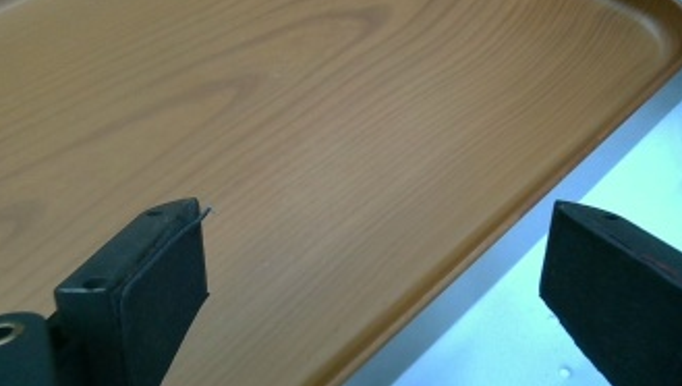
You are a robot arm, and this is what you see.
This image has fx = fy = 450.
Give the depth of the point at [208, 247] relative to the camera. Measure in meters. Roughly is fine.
The camera is 0.15 m from the point at [208, 247].

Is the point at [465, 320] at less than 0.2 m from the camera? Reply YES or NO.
YES

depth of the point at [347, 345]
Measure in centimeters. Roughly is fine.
Estimated at 14 cm.

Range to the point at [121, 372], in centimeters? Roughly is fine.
I'd estimate 7 cm.

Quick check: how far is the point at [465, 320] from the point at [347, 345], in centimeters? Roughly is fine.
I get 4 cm.

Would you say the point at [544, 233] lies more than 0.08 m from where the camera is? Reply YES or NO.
YES

